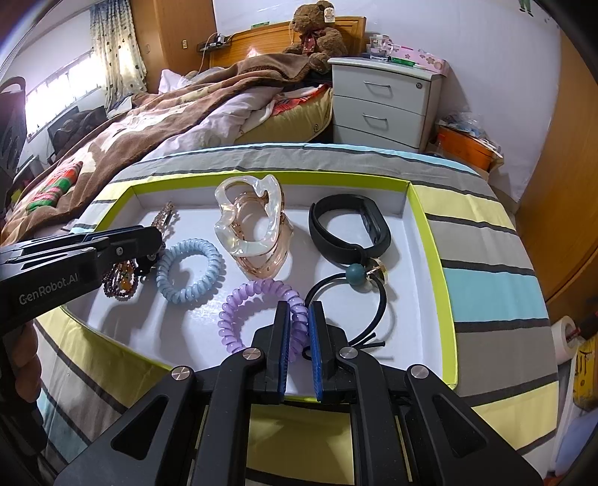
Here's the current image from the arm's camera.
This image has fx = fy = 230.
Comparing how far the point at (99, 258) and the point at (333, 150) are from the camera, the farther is the point at (333, 150).
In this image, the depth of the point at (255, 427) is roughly 9.4 cm.
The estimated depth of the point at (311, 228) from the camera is 16.1 cm.
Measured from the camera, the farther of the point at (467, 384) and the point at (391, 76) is the point at (391, 76).
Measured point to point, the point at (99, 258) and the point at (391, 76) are 90.0 cm apart.
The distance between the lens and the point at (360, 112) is 76.6 cm.
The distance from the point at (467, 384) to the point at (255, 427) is 12.6 cm.
